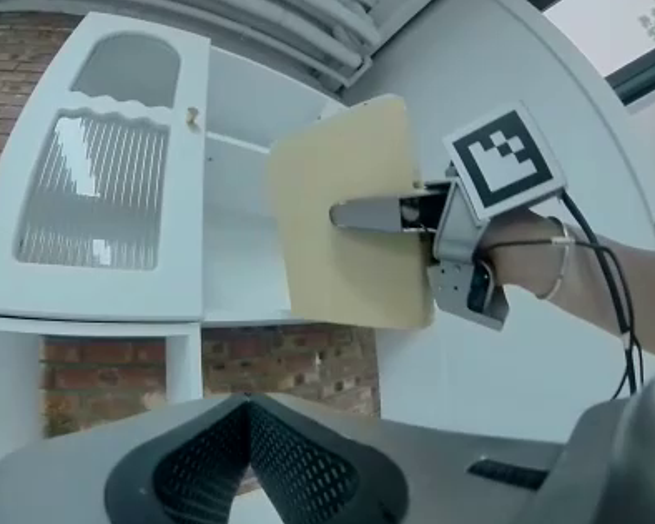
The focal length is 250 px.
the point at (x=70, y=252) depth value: 19 cm
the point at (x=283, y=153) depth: 28 cm
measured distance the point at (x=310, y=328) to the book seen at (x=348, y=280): 59 cm
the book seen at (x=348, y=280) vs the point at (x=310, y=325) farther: The point at (x=310, y=325)
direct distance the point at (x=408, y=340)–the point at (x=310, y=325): 32 cm
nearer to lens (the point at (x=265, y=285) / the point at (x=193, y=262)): The point at (x=193, y=262)
